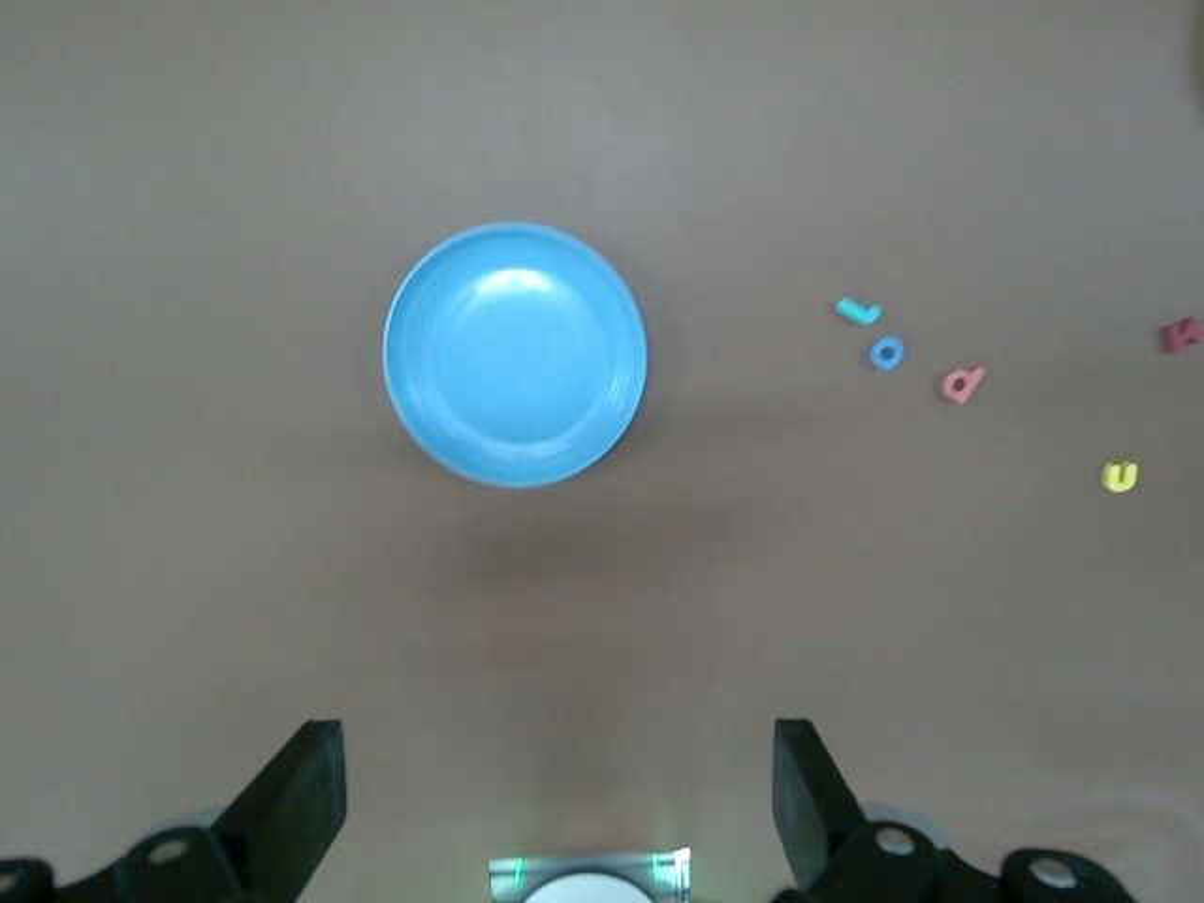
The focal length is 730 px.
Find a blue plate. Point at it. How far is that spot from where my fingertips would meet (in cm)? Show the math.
Where the fingertips would meet: pixel (562, 735), depth: about 16.4 cm
Blue plate: pixel (516, 347), depth: about 56.6 cm
Forward = object depth - fingertip depth = 56.6 - 16.4 = 40.2 cm
Right of the fingertips: about -6.1 cm
Down from the fingertips: about -15.0 cm
Total distance = sqrt(forward^2 + right^2 + down^2) = sqrt(40.2^2 + (-6.1)^2 + (-15.0)^2) = 43.3 cm
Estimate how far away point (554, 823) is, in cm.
68.3
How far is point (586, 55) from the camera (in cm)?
52.0
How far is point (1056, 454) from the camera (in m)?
0.61
